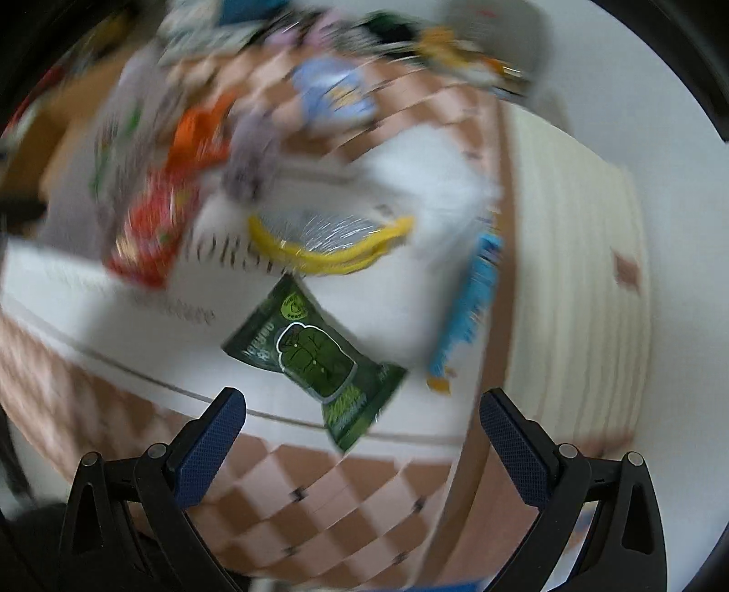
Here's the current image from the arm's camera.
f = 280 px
what is distance between point (188, 444) and point (373, 429)
Give it in inches. -> 9.3 inches.
What's the length of the vector from point (381, 132) to point (519, 136)? Give it in inches. -> 8.8 inches.
So how far away from us is point (196, 302) in this picture? Give it in inches. -> 10.2 inches.
Checking: how far is point (381, 311) from my camera right now? Give it in inches. -> 11.1 inches.
Nearer to camera: point (188, 444), or point (207, 515)? -> Point (188, 444).
I'd like the distance from the camera to point (373, 429). Give it in inches. -> 10.7 inches.
I'd like to know the distance between point (207, 515) and point (381, 311). Give it in inches. -> 13.1 inches.
Give me the depth of point (519, 136). Give it in inches. -> 12.7 inches.
